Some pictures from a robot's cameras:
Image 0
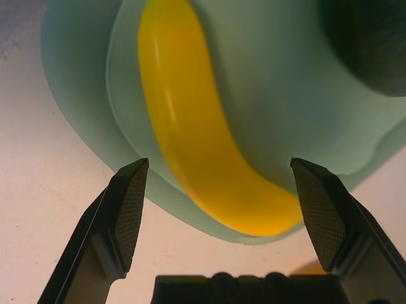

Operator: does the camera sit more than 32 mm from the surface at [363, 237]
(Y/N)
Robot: Y
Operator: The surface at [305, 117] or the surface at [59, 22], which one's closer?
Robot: surface at [59, 22]
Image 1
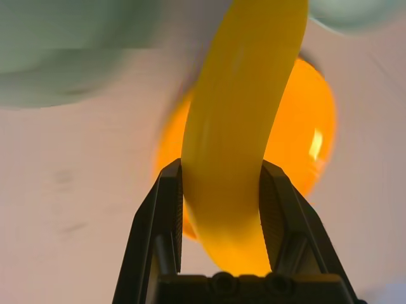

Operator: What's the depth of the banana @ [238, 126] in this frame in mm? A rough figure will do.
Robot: 99
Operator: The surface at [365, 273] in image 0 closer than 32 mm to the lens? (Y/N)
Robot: N
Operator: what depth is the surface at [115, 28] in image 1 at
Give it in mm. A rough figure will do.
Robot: 166
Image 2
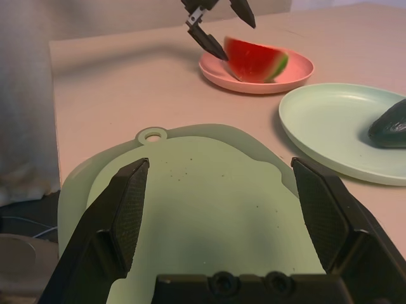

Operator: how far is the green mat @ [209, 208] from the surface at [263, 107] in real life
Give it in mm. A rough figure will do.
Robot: 187
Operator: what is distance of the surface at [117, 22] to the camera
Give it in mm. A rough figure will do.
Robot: 828
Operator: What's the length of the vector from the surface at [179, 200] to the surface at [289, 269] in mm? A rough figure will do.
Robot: 98
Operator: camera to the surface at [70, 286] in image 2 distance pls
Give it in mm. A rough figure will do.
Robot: 63
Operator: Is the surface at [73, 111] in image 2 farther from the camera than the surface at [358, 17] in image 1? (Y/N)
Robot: Y
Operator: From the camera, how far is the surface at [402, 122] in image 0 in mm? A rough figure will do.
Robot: 167
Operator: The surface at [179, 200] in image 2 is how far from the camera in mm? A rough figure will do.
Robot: 211
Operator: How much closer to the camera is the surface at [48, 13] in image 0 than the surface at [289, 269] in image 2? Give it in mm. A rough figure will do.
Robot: 41
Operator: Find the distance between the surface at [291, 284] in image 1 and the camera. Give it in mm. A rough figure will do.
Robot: 61
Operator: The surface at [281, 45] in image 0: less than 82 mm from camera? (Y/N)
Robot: N
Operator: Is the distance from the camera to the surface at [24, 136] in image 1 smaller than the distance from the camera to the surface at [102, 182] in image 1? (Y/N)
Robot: Y
